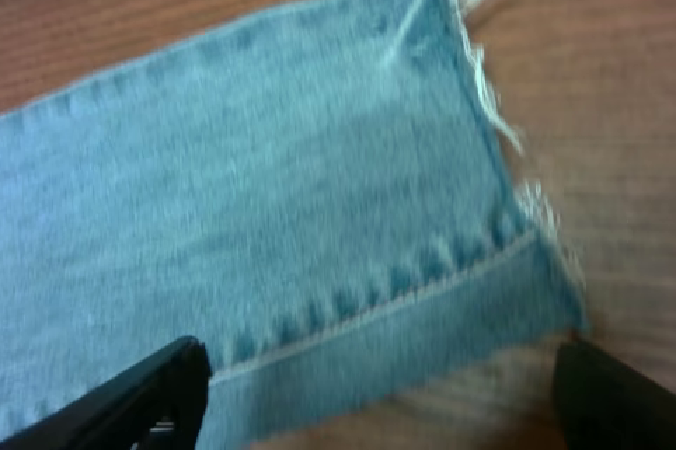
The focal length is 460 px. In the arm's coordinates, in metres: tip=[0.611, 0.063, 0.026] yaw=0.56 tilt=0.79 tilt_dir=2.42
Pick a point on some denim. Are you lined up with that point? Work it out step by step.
Denim: at (246, 196)
Spot straight below the gripper: (409, 359)
Error right in the image ≈ -0.056 m
Error up in the image ≈ 0.050 m
Image right, in the arm's axes = (cos(yaw), sin(yaw)) = (cos(0.56), sin(0.56)) = (0.847, 0.531)
Image up, in the arm's axes = (-sin(yaw), cos(yaw)) = (-0.531, 0.847)
Move = error right × image right + error up × image up = -0.056 × (0.847, 0.531) + 0.050 × (-0.531, 0.847) = (-0.074, 0.013) m
New position = tip + move = (0.611, 0.063) + (-0.074, 0.013) = (0.537, 0.076) m
Length of the move = √((-0.074)² + 0.013²) = 0.075 m
Lined up (within 0.02 m)? 0.075 ≥ 0.02, so no
